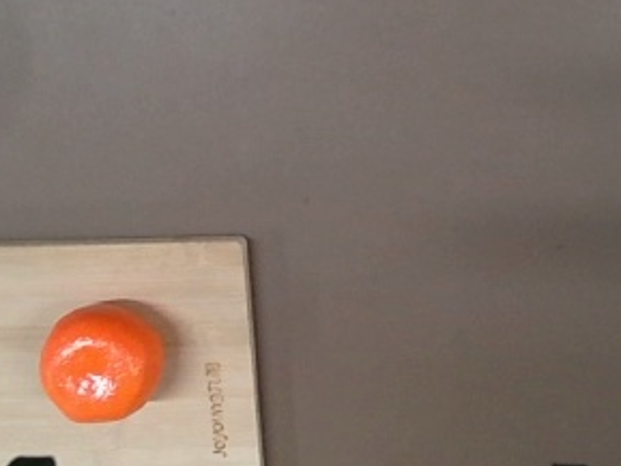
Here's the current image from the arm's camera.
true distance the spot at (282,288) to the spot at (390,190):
10 cm.
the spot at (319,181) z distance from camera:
54 cm.
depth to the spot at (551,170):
53 cm.
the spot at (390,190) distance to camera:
54 cm.
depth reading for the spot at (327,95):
53 cm.
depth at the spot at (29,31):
54 cm.
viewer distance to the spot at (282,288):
57 cm.
